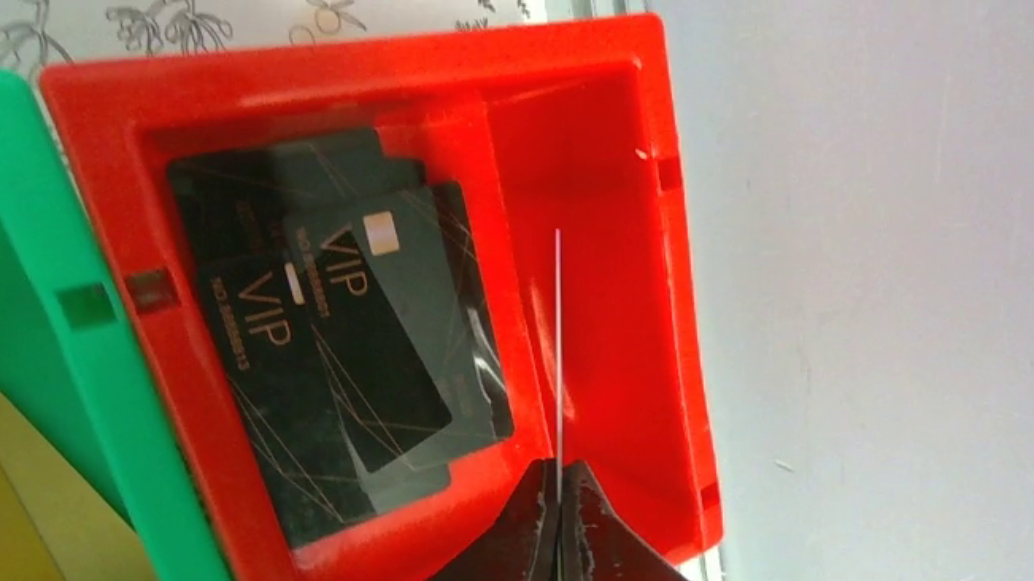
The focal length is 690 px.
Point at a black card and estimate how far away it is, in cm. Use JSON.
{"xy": [264, 337], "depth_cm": 18.8}
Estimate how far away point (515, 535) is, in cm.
9.8
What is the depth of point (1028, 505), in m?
0.223
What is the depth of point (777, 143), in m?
0.255
